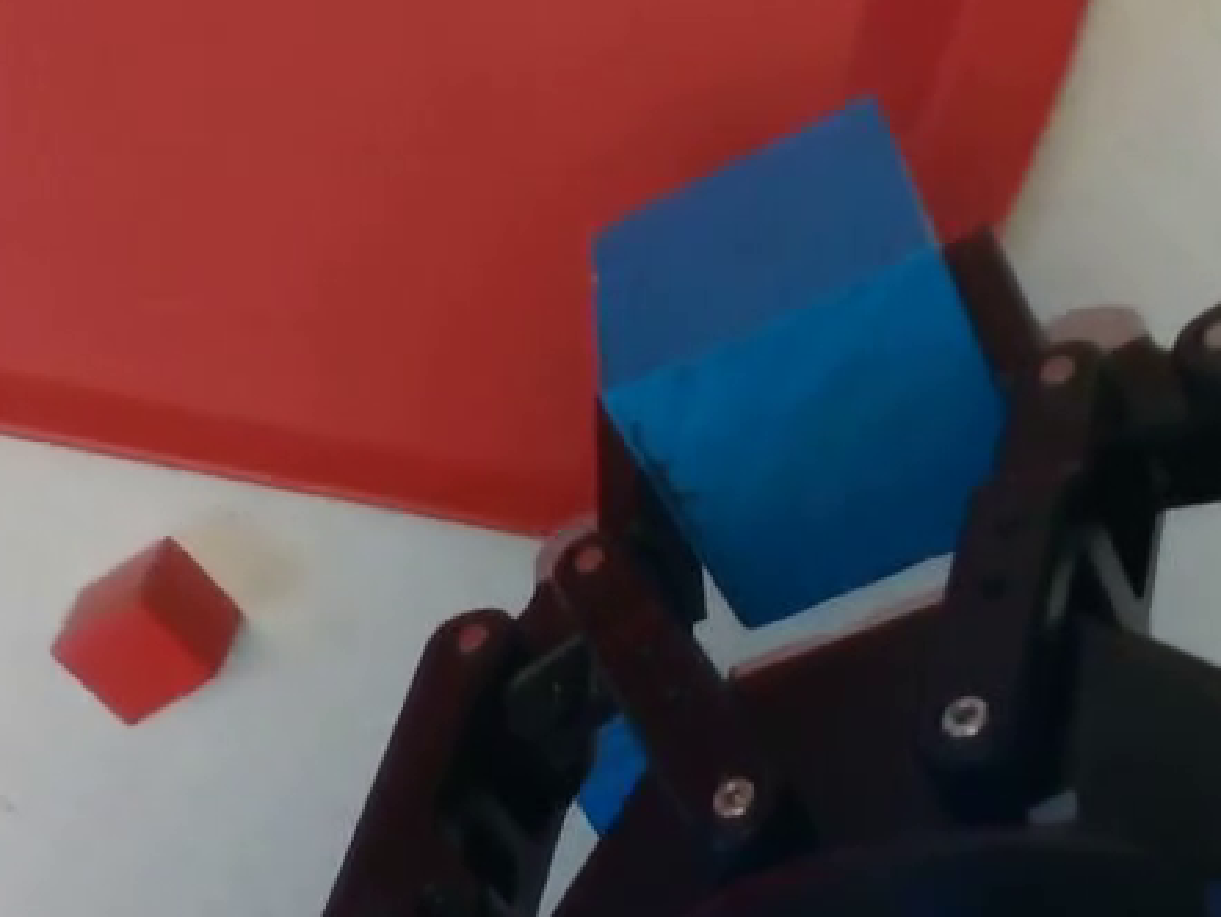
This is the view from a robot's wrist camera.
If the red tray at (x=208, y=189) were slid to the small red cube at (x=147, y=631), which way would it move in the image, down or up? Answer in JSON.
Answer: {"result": "down"}
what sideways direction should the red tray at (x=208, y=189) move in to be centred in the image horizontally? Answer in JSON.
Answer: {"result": "right"}
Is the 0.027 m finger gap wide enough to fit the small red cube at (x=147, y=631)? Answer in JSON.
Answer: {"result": false}
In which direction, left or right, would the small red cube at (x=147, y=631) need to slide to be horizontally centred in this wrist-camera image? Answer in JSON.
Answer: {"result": "right"}
